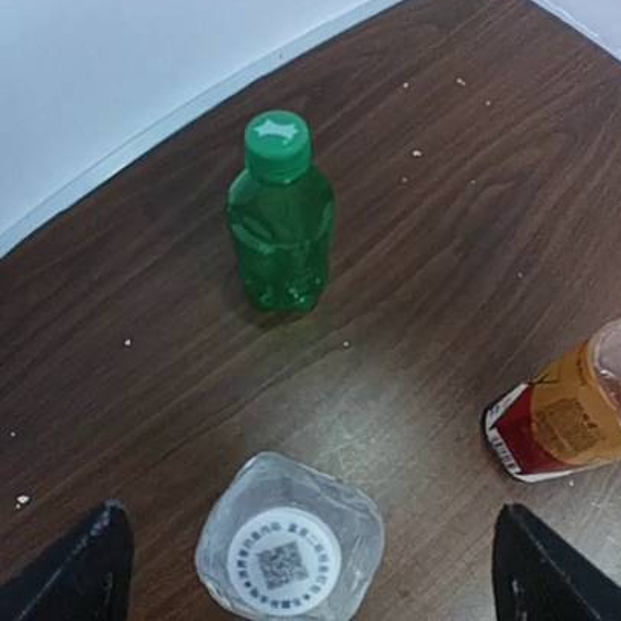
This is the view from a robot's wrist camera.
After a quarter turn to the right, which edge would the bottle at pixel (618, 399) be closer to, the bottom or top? bottom
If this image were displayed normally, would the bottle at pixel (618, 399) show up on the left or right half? right
